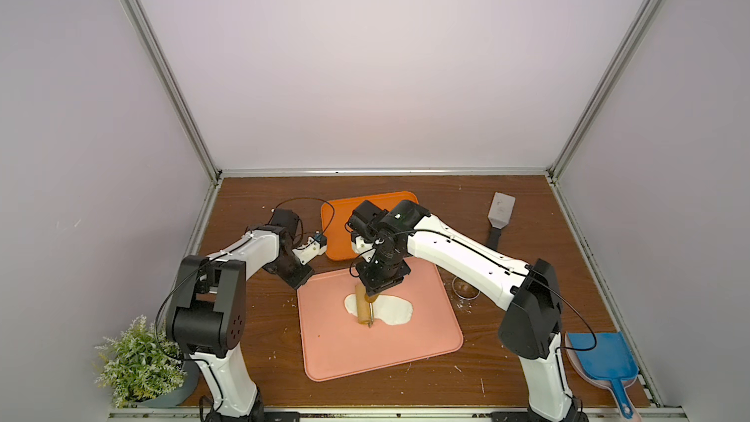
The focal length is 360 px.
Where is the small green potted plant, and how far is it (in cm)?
(139, 366), 67.5 cm
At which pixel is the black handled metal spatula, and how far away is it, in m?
(499, 215), 1.124 m
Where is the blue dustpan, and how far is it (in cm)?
(613, 365), 82.1 cm
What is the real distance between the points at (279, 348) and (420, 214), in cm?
52.1
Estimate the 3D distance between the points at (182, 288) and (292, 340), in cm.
42.3
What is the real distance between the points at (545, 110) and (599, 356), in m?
0.672
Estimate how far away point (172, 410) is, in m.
0.785
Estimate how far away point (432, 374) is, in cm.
82.5
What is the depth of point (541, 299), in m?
0.543
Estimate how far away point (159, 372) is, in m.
0.702
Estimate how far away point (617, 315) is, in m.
0.958
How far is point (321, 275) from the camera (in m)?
0.959
